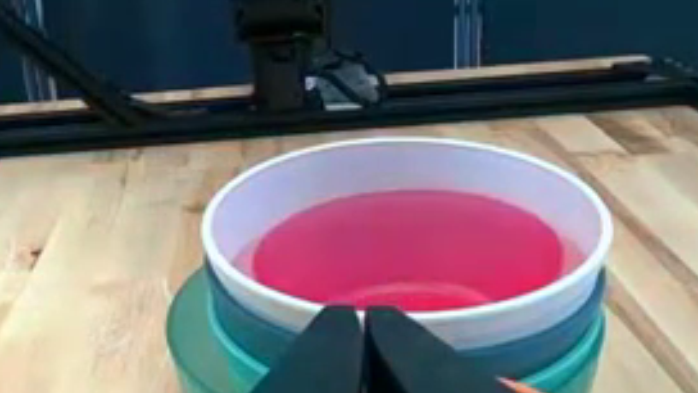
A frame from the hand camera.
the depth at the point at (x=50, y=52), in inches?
27.9
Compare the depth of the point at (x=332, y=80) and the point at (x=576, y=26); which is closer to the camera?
point at (x=332, y=80)
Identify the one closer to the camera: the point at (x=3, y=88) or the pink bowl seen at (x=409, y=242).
pink bowl seen at (x=409, y=242)
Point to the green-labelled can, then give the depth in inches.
No green-labelled can in this image
